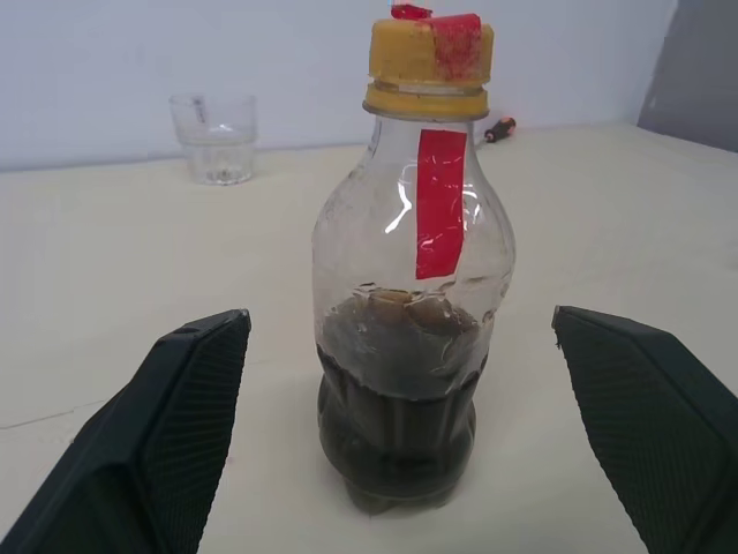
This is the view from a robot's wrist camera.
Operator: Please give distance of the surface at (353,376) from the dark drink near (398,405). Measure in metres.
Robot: 0.017 metres
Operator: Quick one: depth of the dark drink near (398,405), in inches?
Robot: 5.6 inches
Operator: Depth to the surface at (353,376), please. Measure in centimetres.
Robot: 14.5 centimetres
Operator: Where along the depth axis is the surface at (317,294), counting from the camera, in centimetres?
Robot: 14.8 centimetres
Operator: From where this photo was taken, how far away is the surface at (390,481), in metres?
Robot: 0.161 metres
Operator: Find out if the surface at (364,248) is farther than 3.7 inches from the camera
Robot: yep
